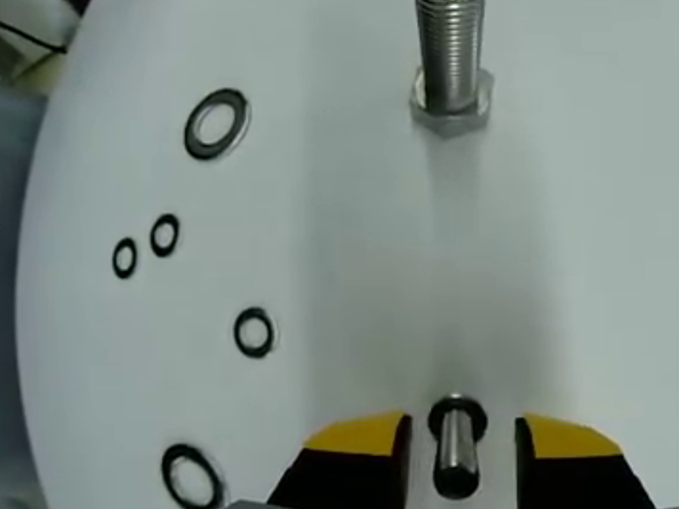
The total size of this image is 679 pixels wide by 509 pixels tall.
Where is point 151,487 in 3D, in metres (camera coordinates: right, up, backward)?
(-0.096, -0.106, -0.153)

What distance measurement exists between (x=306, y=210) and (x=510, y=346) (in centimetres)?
8.8

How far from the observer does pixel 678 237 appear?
4.36 inches

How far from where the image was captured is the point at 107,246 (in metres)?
0.180

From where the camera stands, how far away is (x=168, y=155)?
0.178m

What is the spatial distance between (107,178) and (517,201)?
0.198 m

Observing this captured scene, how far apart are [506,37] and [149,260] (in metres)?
0.183

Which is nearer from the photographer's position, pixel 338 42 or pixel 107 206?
pixel 338 42

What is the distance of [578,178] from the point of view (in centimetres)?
12.6

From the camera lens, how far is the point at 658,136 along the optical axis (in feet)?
0.389

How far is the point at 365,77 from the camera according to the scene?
0.514ft

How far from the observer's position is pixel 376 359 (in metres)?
0.135

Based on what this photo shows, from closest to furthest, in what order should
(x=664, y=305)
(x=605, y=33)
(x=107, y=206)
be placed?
(x=664, y=305), (x=605, y=33), (x=107, y=206)

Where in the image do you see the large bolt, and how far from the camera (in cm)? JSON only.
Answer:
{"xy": [449, 44], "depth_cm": 9.8}

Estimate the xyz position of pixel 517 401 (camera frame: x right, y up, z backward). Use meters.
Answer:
(0.057, -0.050, -0.119)

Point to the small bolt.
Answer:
[452,448]

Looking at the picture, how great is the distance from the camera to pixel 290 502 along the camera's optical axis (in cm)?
7.4

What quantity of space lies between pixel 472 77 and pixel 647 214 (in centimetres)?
8.3

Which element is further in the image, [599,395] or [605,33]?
[605,33]
